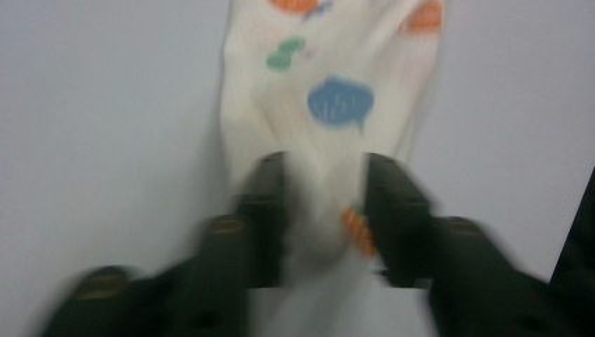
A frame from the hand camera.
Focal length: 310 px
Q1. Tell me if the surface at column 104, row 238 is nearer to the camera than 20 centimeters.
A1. Yes

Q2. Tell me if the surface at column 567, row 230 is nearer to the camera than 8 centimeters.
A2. No

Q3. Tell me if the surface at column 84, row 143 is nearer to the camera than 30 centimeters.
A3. Yes

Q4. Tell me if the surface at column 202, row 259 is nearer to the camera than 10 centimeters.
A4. Yes

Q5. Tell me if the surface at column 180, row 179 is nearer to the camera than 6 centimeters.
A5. No

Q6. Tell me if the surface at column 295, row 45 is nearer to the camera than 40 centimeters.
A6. Yes

